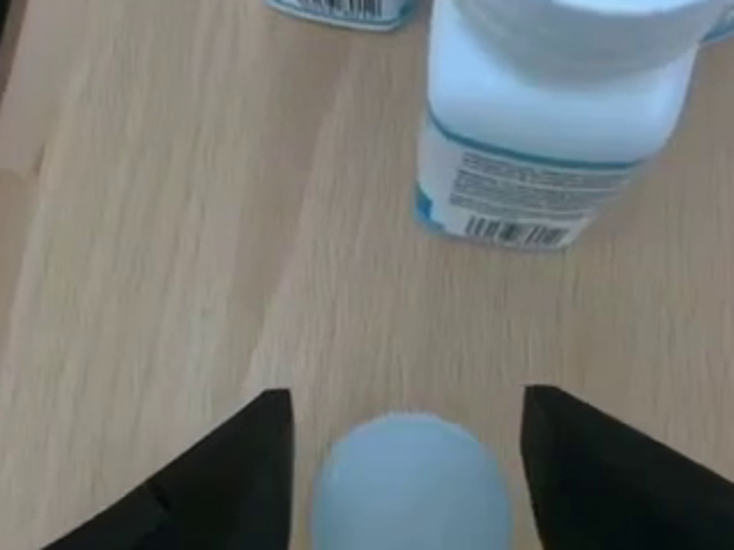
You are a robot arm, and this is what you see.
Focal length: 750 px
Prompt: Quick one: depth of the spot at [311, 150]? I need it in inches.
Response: Estimated at 12.8 inches.

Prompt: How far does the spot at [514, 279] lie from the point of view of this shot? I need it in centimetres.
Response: About 31.1 centimetres from the camera.

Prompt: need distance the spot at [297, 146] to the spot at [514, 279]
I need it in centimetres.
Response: About 10.9 centimetres apart.

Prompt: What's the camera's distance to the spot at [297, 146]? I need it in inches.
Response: Looks like 12.9 inches.

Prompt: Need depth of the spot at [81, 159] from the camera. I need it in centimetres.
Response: Close to 32.7 centimetres.

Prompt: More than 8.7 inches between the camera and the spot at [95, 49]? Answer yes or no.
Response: Yes

